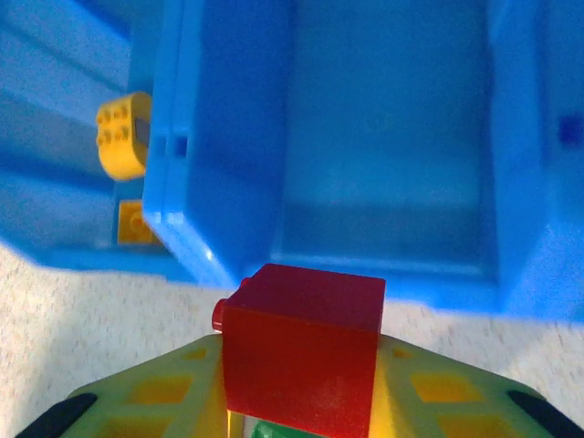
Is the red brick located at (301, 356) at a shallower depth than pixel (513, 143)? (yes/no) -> Yes
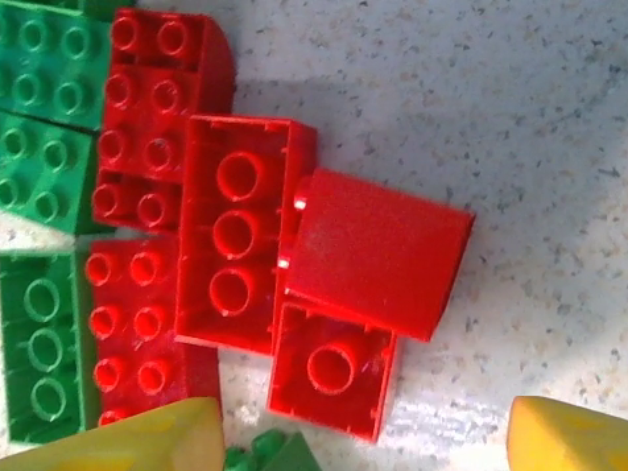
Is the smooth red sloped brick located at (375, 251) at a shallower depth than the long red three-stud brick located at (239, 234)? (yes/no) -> Yes
